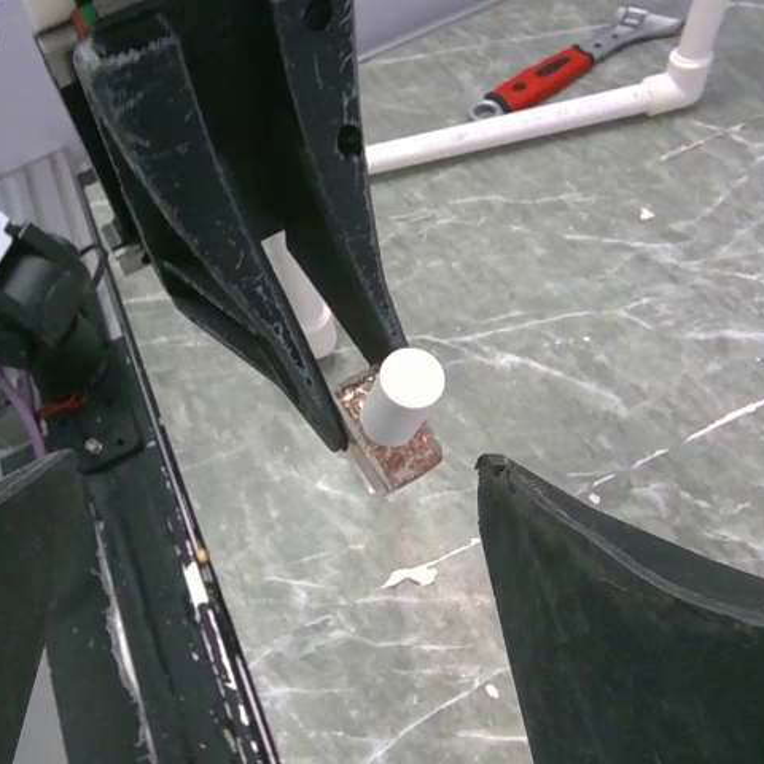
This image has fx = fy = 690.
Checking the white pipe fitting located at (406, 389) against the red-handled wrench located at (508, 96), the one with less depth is the white pipe fitting.
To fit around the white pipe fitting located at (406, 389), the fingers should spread 0.6 in.
